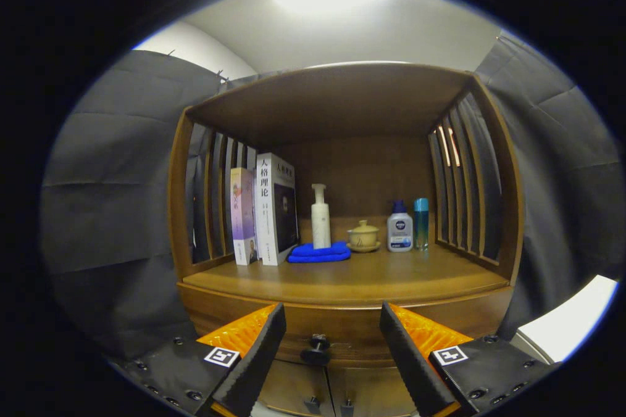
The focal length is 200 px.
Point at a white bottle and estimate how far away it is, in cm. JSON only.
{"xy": [321, 231], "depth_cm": 47.3}
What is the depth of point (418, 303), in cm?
21.0
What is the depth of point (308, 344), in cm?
22.0
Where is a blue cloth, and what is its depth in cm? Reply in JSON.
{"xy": [305, 254], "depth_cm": 41.5}
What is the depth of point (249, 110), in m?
0.32
